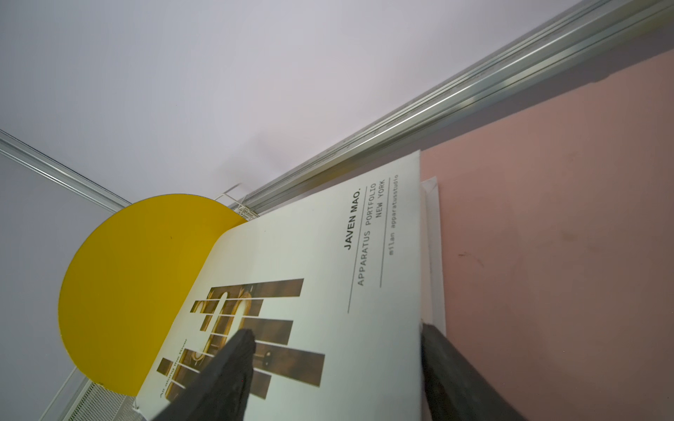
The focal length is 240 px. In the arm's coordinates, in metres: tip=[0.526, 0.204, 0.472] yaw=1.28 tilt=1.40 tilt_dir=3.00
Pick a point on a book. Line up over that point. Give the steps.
Book: at (310, 275)
Going straight down, the gripper lands at: (354, 351)
Offset right in the image ≈ -0.029 m
Offset up in the image ≈ 0.048 m
Image right, in the arm's axes = (cos(yaw), sin(yaw)) = (cos(1.28), sin(1.28)) = (0.287, 0.958)
Image up, in the arm's axes = (-sin(yaw), cos(yaw)) = (-0.958, 0.287)
Move = offset right · image right + offset up · image up = -0.029 · (0.287, 0.958) + 0.048 · (-0.958, 0.287) = (-0.054, -0.014) m
Goal = tip + move = (0.526, 0.204) + (-0.054, -0.014) = (0.472, 0.190) m
Distance to move = √((-0.054)² + (-0.014)²) = 0.056 m
Lined up to begin with (within 0.02 m)? 0.056 ≥ 0.02, so no
